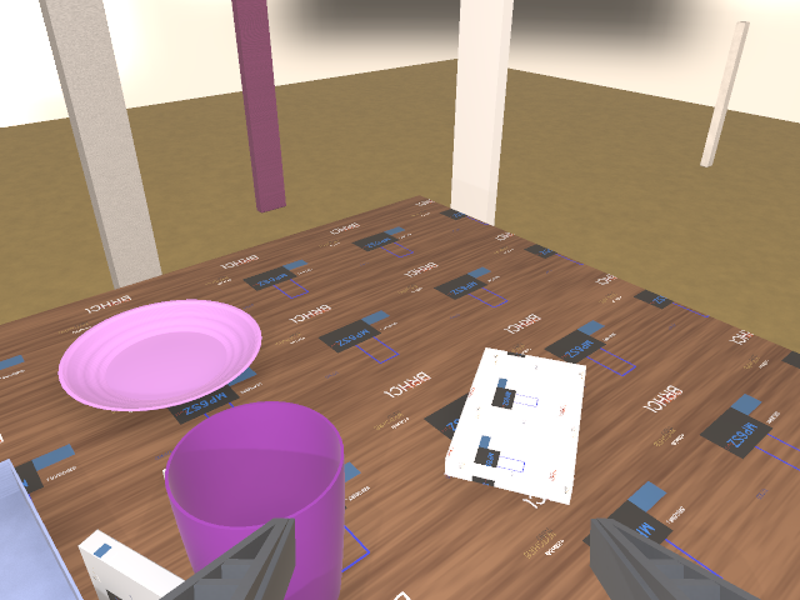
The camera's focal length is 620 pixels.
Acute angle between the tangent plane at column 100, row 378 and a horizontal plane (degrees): 23
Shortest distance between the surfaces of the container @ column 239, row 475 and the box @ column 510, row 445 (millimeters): 116
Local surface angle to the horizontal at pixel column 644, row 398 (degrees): 0
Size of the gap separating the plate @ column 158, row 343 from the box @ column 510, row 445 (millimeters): 222
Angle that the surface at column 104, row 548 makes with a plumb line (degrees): 90
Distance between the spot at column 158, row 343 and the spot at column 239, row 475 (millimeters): 310
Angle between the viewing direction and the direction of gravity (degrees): 60
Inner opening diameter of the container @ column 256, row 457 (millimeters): 103
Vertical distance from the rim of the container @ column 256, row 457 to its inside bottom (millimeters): 121
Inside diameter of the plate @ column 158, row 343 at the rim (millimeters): 196
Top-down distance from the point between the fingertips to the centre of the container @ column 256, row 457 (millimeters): 209
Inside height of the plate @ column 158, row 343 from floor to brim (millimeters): 20
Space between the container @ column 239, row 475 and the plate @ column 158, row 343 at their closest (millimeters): 158
